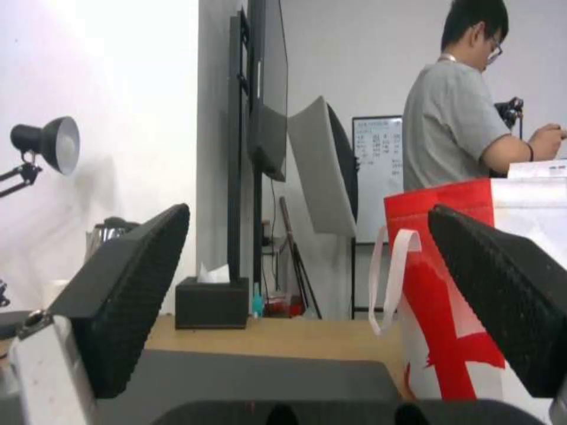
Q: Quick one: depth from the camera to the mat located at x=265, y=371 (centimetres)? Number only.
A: 60.7
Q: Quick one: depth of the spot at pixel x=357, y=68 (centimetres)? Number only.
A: 306.9
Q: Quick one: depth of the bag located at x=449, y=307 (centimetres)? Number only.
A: 34.9
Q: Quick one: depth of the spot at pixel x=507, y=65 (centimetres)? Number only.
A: 286.6
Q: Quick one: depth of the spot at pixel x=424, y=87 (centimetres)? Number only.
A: 114.7
